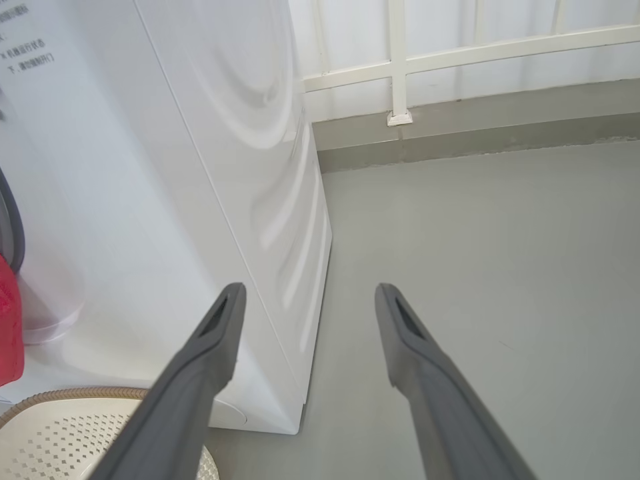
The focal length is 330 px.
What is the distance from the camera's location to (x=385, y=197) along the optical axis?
0.82 m

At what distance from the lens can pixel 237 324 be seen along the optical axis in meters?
0.09

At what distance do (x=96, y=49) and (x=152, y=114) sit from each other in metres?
0.04

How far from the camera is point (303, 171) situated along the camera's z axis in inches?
19.71

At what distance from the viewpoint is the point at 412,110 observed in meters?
1.03

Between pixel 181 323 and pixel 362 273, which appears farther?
pixel 362 273

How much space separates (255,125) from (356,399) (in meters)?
0.38

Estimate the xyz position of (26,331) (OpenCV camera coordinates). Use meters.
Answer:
(-0.332, 0.103, 0.342)

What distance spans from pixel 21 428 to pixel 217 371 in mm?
513

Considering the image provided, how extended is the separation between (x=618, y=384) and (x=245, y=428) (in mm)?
464

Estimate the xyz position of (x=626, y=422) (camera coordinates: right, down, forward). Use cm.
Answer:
(34.7, 20.6, 37.3)

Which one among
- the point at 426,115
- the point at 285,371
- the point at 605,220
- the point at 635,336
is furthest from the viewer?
the point at 426,115

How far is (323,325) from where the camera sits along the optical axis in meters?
0.56

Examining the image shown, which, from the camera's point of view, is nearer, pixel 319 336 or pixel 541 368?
pixel 541 368

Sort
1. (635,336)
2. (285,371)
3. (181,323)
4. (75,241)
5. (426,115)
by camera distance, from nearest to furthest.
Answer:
(75,241)
(181,323)
(285,371)
(635,336)
(426,115)

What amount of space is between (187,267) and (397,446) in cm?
34.4

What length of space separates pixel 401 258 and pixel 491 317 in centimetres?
18.9

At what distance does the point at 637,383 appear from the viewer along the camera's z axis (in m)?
0.40

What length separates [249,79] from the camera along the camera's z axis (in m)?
0.31

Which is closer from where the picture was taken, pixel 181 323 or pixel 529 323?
pixel 181 323

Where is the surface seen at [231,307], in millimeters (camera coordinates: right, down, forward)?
(-24, 18, 86)

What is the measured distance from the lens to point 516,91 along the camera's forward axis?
3.309ft

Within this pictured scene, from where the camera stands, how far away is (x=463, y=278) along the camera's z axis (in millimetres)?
582
